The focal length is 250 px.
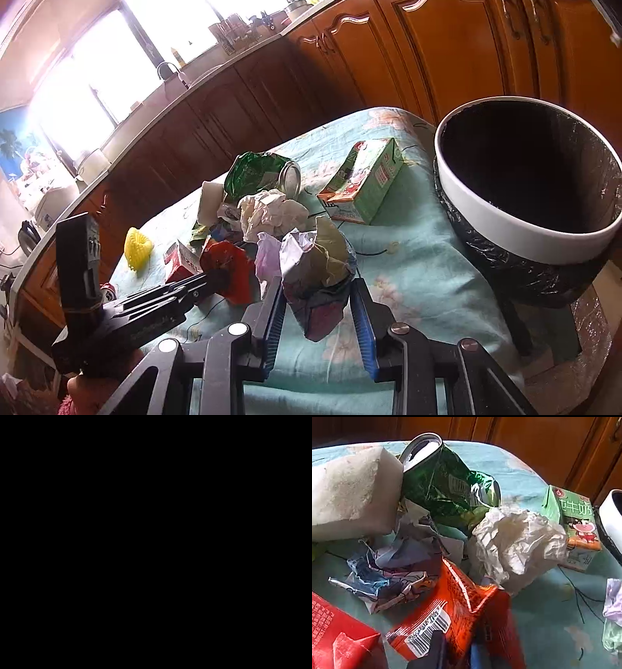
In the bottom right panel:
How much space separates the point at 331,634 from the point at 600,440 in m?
0.646

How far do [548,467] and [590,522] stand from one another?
48.6 centimetres

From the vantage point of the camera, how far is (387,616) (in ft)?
0.502

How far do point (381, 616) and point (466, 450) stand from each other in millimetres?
272

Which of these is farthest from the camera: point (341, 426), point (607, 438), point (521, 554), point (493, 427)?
point (341, 426)

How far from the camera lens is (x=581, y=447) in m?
0.562

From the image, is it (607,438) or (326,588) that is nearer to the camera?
(326,588)

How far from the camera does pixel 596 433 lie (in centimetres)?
52.1

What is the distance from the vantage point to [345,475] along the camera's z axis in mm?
137

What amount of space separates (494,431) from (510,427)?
0.053 meters

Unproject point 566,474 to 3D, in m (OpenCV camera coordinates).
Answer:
(0.261, -0.181, 0.615)

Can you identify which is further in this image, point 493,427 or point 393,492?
point 493,427

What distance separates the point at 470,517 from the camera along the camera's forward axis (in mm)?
165

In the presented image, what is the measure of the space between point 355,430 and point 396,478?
45.82 inches

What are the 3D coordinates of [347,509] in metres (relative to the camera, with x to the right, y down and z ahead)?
(-0.066, -0.020, 0.130)

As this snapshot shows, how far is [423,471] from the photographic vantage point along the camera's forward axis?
15.2cm

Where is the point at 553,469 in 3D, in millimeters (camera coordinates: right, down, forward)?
(230, -195, 635)

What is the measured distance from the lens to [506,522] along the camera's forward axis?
142 millimetres

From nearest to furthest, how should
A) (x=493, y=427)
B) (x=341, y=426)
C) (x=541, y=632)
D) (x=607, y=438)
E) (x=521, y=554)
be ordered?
(x=521, y=554) → (x=541, y=632) → (x=607, y=438) → (x=493, y=427) → (x=341, y=426)

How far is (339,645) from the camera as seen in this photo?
0.092 m

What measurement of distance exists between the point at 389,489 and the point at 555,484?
0.594m

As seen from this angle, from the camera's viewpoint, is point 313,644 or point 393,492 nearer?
point 313,644

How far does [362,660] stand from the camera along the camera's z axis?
0.091 metres
